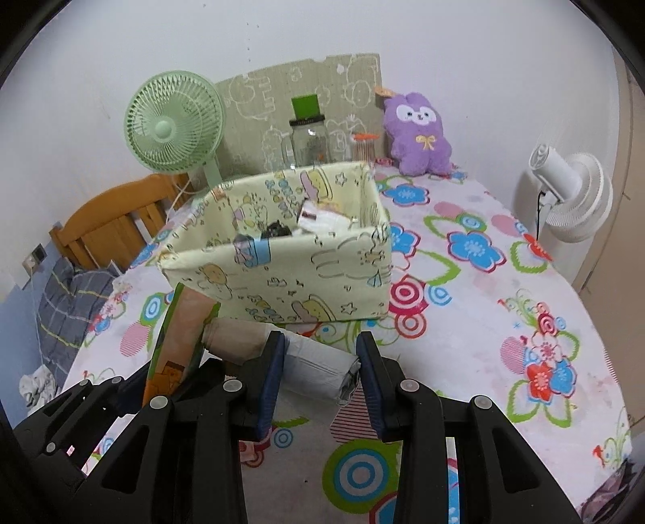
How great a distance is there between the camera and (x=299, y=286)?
0.191m

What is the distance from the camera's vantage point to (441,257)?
0.266 meters

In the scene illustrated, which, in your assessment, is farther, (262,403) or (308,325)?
(308,325)

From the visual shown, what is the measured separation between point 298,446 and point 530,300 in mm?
261

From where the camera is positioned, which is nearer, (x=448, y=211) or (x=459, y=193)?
(x=448, y=211)

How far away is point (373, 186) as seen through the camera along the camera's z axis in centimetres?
20.7

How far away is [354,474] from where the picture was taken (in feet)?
0.414

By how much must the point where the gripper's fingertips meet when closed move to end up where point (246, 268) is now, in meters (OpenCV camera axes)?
(-0.056, -0.042, 0.048)

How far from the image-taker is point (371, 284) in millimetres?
187

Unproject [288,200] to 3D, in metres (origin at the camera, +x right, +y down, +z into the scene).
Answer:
(-0.039, -0.092, 0.295)

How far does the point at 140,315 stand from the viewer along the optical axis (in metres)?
0.278

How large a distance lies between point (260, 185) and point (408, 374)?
25.9 centimetres

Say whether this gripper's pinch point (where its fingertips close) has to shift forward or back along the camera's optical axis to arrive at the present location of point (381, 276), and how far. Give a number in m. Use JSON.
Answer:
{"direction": "forward", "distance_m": 0.052}

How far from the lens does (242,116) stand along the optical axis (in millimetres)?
504

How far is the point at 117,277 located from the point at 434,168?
110.8 centimetres

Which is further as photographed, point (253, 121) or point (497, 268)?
point (253, 121)

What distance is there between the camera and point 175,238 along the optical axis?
0.207m

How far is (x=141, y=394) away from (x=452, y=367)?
0.216m

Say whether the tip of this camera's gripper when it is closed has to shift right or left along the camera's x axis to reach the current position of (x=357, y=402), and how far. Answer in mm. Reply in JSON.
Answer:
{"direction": "right", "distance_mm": 27}

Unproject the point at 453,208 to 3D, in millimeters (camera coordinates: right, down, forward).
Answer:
(210, -107, 343)

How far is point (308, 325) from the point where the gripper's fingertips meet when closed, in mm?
99

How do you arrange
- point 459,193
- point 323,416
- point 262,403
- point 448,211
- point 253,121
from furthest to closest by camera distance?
point 253,121
point 459,193
point 448,211
point 323,416
point 262,403

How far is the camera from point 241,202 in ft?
0.980

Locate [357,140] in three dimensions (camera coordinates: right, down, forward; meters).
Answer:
(0.079, -0.286, 0.467)

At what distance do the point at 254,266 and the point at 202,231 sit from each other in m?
0.116

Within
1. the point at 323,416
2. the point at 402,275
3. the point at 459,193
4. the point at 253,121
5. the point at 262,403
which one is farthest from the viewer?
the point at 253,121

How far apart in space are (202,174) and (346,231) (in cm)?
62.1
